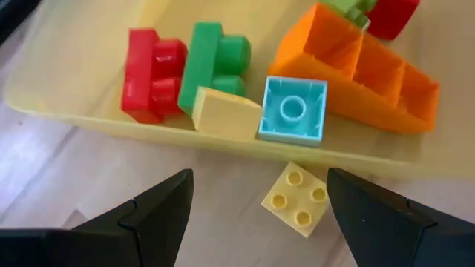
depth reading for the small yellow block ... 138 millimetres.
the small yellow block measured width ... 32 millimetres.
